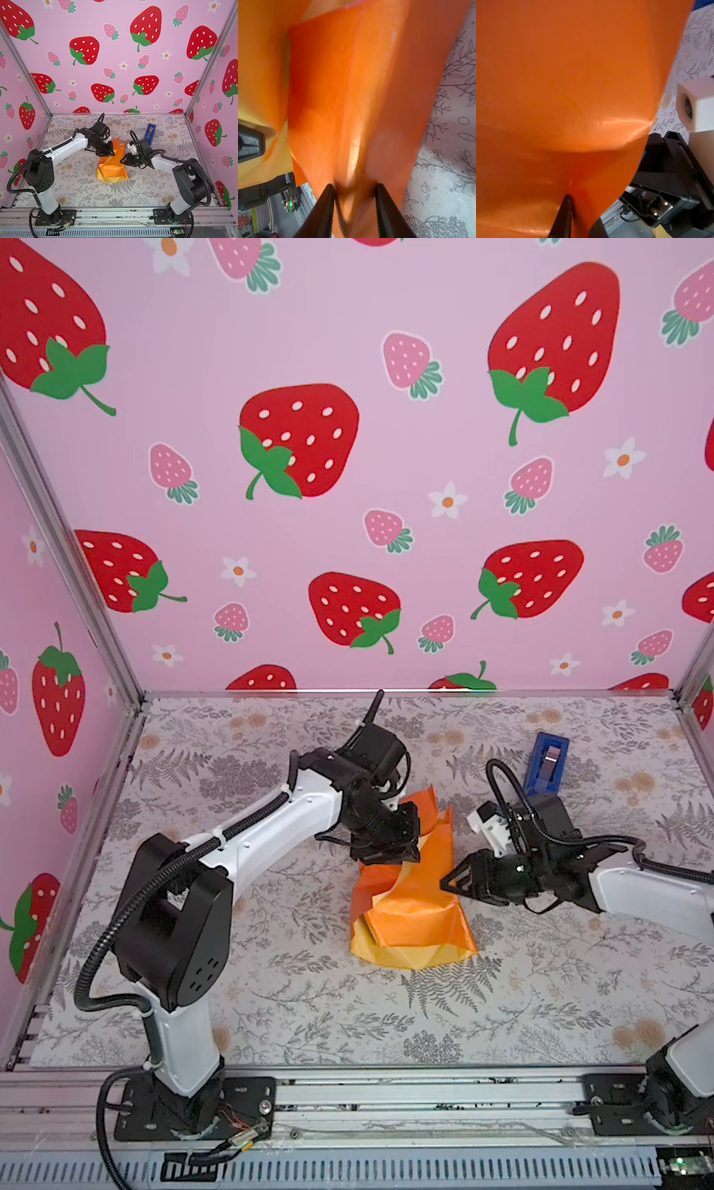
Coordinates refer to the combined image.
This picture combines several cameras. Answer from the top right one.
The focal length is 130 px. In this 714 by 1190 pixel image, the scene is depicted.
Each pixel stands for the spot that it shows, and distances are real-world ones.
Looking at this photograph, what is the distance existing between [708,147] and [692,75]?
34.7 centimetres

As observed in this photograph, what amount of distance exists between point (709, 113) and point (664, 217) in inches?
3.75

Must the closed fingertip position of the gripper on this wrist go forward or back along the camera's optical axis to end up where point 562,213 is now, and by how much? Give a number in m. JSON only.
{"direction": "back", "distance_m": 0.020}

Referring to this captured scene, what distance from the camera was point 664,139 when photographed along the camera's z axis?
16.4 cm

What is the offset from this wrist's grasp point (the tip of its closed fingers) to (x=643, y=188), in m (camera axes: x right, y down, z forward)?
(0.056, 0.004, 0.035)

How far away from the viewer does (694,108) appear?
0.330ft

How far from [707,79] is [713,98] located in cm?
2.3

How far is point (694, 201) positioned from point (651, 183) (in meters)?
0.03

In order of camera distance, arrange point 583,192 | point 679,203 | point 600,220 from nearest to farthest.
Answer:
point 600,220 < point 583,192 < point 679,203

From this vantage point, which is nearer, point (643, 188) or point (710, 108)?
point (710, 108)

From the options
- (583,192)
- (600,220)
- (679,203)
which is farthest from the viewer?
(679,203)

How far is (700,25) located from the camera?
1.092 feet

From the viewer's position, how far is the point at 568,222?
2.56 inches

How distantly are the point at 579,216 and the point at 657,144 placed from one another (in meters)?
0.12

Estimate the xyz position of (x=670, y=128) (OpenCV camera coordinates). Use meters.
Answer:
(0.223, 0.028, 0.429)

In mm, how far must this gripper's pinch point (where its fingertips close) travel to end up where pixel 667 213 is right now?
88

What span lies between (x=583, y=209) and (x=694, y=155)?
128 mm

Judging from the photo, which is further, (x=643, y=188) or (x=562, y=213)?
(x=643, y=188)

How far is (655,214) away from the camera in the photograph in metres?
0.13

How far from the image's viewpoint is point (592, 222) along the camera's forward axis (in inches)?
2.57

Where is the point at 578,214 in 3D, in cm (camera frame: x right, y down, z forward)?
(-1.0, 5.1, 7.3)

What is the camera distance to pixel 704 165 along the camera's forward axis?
0.424 ft

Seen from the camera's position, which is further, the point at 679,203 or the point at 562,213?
the point at 679,203

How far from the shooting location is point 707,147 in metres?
0.12

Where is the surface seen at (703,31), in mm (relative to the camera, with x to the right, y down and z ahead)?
(245, -187, 350)

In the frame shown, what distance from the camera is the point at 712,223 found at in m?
0.11

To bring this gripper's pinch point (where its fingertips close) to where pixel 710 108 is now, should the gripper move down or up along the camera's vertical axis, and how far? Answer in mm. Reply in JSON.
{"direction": "up", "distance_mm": 61}
